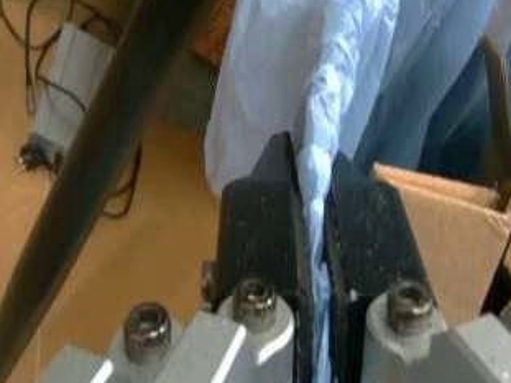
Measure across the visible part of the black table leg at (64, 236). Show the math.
True span ≈ 4.0 cm
Endpoints: (37, 223), (81, 245)
Span in pixels = √((81 − 37)² + (245 − 223)²) = 49 px
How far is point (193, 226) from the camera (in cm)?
114.4
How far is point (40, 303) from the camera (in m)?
0.497
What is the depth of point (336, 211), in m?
0.111
